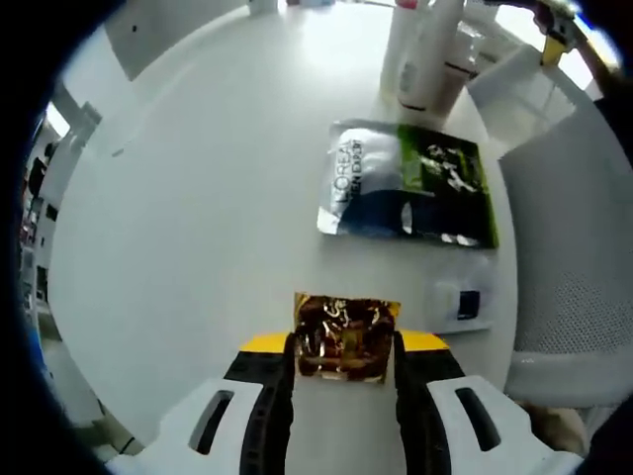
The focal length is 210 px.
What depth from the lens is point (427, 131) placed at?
174 millimetres

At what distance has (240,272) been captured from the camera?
14.2 cm

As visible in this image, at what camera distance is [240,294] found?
138 mm

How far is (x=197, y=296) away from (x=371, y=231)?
0.475 feet

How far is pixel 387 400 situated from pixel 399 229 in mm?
128

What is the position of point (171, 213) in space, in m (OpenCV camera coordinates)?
(-0.159, -0.029, 0.155)

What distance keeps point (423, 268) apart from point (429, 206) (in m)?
0.050

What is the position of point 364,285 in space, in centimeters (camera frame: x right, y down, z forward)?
(1.9, 2.9, 14.0)

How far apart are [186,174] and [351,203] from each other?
0.170 m

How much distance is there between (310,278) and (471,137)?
22.8 cm

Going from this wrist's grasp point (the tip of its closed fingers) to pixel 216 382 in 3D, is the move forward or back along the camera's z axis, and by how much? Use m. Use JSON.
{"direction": "back", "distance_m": 0.068}

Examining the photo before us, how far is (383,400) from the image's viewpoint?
0.118 metres

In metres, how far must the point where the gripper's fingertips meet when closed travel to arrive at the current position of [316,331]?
0.012

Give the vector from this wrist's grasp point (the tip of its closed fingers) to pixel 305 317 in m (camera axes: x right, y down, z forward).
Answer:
(-0.018, -0.003, 0.004)

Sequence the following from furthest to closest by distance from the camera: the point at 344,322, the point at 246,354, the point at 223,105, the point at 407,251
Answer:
the point at 223,105 > the point at 407,251 > the point at 344,322 > the point at 246,354

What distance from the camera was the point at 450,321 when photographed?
0.436 ft

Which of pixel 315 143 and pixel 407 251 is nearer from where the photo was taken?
pixel 407 251

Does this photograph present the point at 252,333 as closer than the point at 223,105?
Yes

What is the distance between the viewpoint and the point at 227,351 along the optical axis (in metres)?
0.126

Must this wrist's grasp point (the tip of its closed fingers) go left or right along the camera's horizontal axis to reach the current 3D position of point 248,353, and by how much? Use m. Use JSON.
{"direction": "left", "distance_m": 0.036}

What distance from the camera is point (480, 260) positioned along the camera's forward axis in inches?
5.69

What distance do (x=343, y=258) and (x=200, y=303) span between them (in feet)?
0.387

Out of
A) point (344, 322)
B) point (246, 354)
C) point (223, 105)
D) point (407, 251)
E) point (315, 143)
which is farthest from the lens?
point (223, 105)

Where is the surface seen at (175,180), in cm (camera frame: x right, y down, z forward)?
(-16.8, -6.6, 16.4)

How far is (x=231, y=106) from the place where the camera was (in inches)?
7.51

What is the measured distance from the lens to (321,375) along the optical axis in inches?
4.70

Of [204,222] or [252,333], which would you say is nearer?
[252,333]
